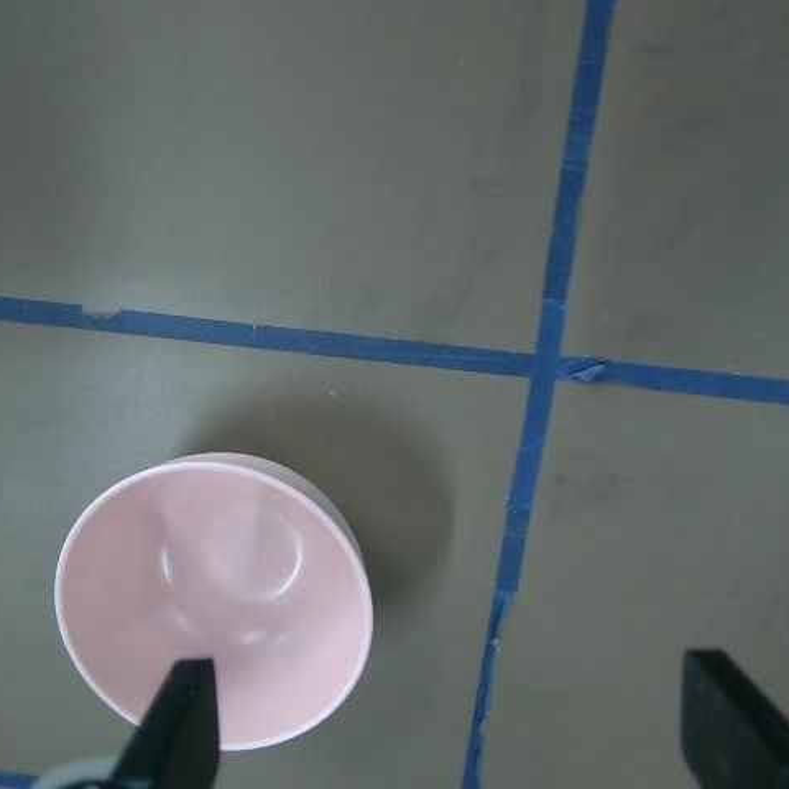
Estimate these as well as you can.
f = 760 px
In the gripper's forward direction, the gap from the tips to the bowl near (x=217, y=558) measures 168 mm.
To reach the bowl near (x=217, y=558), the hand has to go left.
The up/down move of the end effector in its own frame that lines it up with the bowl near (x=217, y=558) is 30 mm down.
